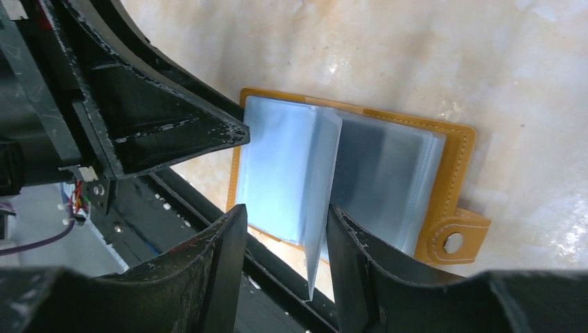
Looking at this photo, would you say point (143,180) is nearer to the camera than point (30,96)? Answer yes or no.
no

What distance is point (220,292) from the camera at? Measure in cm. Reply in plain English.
From the viewpoint of this photo, point (220,292) is 9.1 cm away.

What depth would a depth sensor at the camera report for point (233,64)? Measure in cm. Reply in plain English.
Point (233,64) is at a depth of 23.1 cm.

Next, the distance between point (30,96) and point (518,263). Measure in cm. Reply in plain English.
The straight-line distance between point (30,96) and point (518,263) is 24.6 cm.

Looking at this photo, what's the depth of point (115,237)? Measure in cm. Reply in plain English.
The range from the camera to point (115,237) is 36.3 cm.

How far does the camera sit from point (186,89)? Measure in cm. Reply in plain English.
Seen from the camera, point (186,89) lies at a depth of 19.5 cm.

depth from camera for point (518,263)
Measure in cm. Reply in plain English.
Looking through the camera, point (518,263) is about 14.3 cm away.

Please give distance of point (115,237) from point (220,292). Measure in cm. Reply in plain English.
The segment joining point (115,237) and point (220,292) has a length of 33.9 cm.

